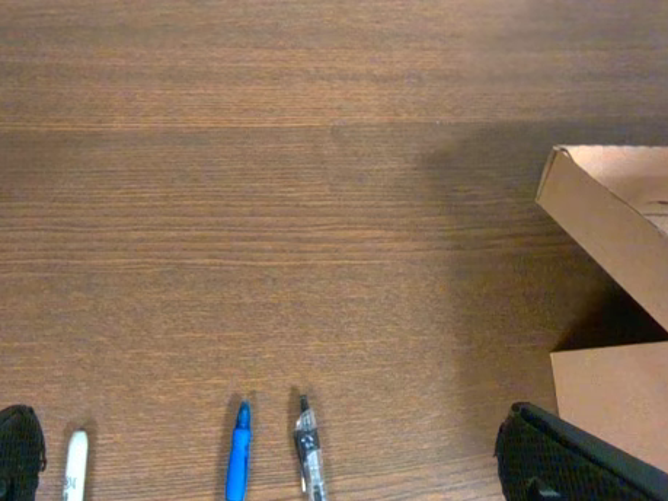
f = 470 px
The white-and-black marker located at (74, 465) is placed, relative to the blue pen located at (237, 459), to the left in this shot.
The displacement taking the blue pen located at (237, 459) to the dark pen located at (310, 455), expressed in the camera's left/right, up/down and forward/back, is 0.044 metres to the right, 0.001 metres up and 0.005 metres forward.
